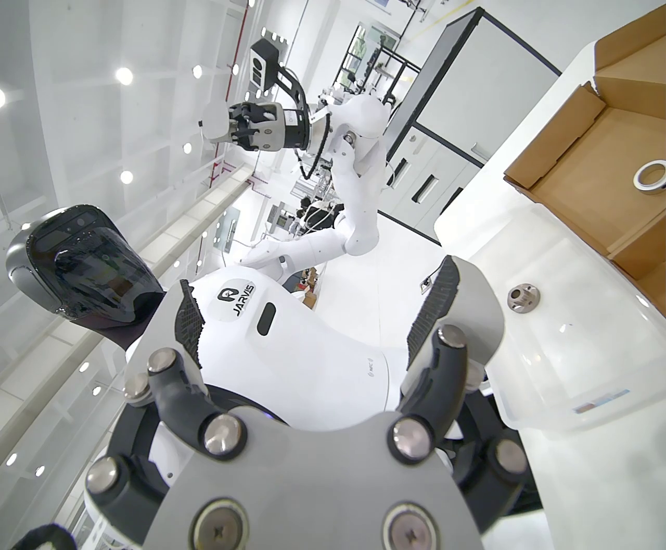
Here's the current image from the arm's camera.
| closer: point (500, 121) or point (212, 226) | point (500, 121) |
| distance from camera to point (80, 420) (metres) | 3.82 |
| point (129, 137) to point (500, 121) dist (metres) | 4.85 |
